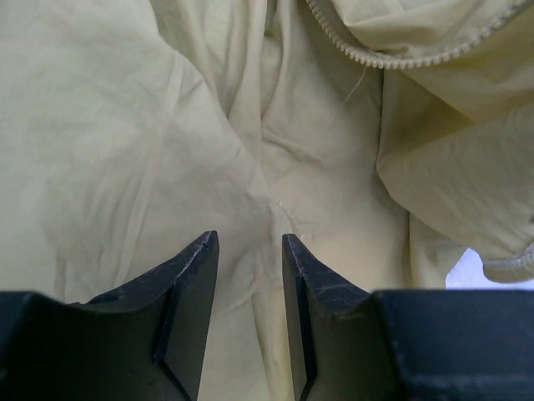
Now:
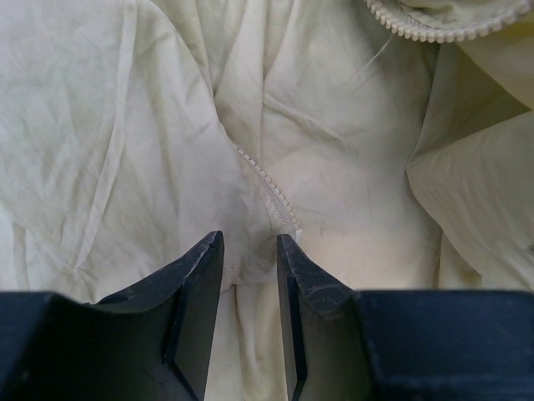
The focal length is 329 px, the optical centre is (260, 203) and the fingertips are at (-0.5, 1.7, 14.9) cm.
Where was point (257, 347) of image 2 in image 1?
[273, 352]
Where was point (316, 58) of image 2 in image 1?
[299, 100]
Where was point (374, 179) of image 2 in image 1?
[349, 189]
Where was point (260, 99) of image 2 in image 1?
[260, 134]
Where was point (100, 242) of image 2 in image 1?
[135, 268]
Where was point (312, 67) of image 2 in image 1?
[297, 107]
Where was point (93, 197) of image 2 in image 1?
[127, 225]
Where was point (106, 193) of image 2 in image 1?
[139, 221]
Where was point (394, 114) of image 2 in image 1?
[358, 137]
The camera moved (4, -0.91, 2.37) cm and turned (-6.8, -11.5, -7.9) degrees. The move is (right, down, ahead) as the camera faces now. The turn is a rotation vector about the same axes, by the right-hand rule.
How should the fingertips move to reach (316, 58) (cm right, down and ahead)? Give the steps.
Same point in image 1: (299, 100)
Lens distortion: small
Corrected for the turn = (299, 100) rotated by (6.8, 11.5, 7.9) degrees = (390, 61)
Shift in x = 390 - 316 = 74 px
Pixels from centre = 390 - 260 = 130 px
Depth = (focal length * move right - pixels from centre * move ahead) / shift = (329 * 4 - 130 * 2.37) / 74 = (1316 - 308.1) / 74 = 1007.9 / 74 = 13.6 cm
Right of the camera = (x - centre x) * depth / focal length = (316 - 260) * 13.6 / 329 = 2.3 cm
Down from the camera = (y - centre y) * depth / focal length = (58 - 203) * 13.6 / 329 = -6.0 cm
From the fingertips = (right, down, depth) - fingertips = (2.3, -6.0, 13.6) - (-0.5, 1.7, 14.9) = (2.8, -7.7, -1.3) cm
Would closing now pinch that exact spot? no
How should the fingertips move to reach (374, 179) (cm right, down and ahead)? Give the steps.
Same point in image 1: (349, 189)
Lens distortion: small
Corrected for the turn = (349, 189) rotated by (6.8, 11.5, 7.9) degrees = (430, 165)
Shift in x = 430 - 374 = 56 px
Pixels from centre = 430 - 260 = 170 px
Depth = (focal length * move right - pixels from centre * move ahead) / shift = (329 * 4 - 170 * 2.37) / 56 = (1316 - 402.9) / 56 = 913.1 / 56 = 16.3 cm
Right of the camera = (x - centre x) * depth / focal length = (374 - 260) * 16.3 / 329 = 5.6 cm
Down from the camera = (y - centre y) * depth / focal length = (179 - 203) * 16.3 / 329 = -1.2 cm
From the fingertips = (right, down, depth) - fingertips = (5.6, -1.2, 16.3) - (-0.5, 1.7, 14.9) = (6.1, -2.9, 1.4) cm
Would closing now pinch that exact spot? no
